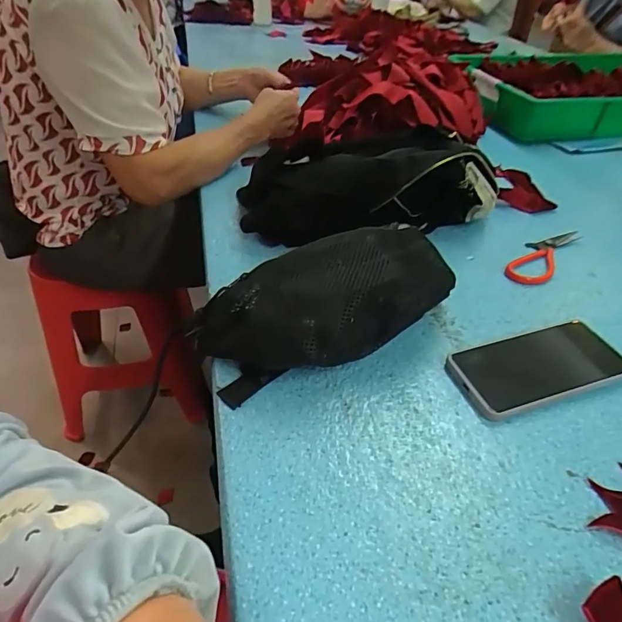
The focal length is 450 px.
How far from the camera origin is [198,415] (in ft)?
3.946

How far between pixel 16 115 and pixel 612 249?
0.848 m

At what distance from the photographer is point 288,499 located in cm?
33.4

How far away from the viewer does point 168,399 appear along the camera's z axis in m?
1.243

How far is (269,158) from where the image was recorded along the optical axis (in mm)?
651

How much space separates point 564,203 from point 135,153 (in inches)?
24.40

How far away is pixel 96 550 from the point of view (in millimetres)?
196

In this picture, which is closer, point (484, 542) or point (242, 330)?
point (484, 542)

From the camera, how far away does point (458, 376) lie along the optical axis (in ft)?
1.381

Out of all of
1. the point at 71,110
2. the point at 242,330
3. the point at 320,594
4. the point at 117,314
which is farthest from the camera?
the point at 117,314

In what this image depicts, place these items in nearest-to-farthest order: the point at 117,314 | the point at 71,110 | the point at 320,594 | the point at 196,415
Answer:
the point at 320,594 → the point at 71,110 → the point at 196,415 → the point at 117,314

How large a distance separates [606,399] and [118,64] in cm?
66.2

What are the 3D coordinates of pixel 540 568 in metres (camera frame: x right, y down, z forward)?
(0.153, 0.171, 0.302)

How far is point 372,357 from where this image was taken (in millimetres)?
437

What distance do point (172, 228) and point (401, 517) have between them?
63.1cm

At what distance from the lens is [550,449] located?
1.216 ft

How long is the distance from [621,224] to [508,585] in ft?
1.843

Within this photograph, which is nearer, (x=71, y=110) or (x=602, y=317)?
(x=602, y=317)

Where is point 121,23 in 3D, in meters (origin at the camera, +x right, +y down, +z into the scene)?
(-0.235, -0.355, 0.560)

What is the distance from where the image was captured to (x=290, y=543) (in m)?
0.312

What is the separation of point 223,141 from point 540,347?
0.518 m

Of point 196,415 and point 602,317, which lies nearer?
point 602,317

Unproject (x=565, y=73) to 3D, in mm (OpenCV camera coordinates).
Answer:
(568, -530, 1009)
